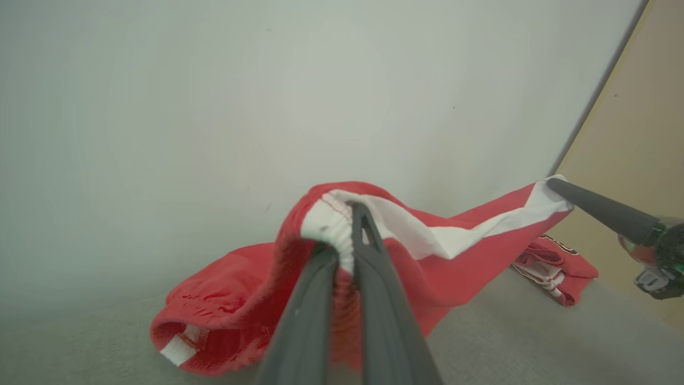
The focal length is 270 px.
Query: Given the spot at (70, 17) and the spot at (424, 127), return the one farther from the camera.
Result: The spot at (424, 127).
Query: Given the spot at (70, 11) and the spot at (595, 355), return the one farther from the camera.
Result: The spot at (595, 355).
Query: Estimate how far the spot at (424, 127) lies from the spot at (117, 11) in the physical scene.
Result: Approx. 48 centimeters.
Query: Compute the norm of the vector from the spot at (70, 17) to the spot at (595, 355).
Result: Approx. 68 centimeters.
